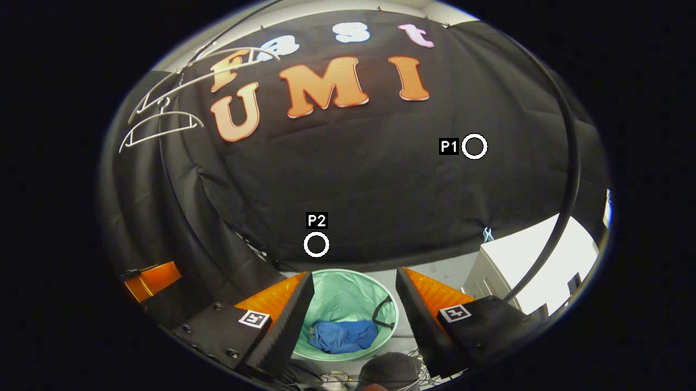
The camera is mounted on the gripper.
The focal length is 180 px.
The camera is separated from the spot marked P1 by 74.9 cm.
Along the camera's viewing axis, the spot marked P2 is 105.1 cm out.
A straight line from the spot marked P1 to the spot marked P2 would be 117.1 cm long.
